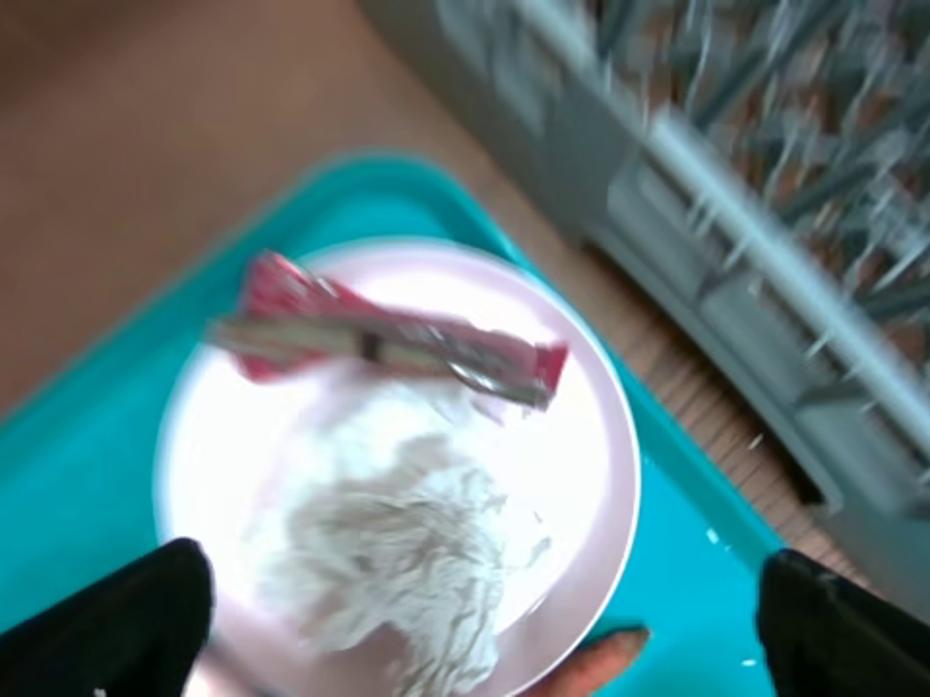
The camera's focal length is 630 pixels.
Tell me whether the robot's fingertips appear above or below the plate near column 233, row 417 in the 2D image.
below
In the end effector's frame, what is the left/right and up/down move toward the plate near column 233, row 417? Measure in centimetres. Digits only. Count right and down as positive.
(-10.4, 6.7)
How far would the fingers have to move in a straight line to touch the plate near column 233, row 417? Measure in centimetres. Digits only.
19.5
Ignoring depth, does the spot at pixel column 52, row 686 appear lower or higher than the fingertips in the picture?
lower
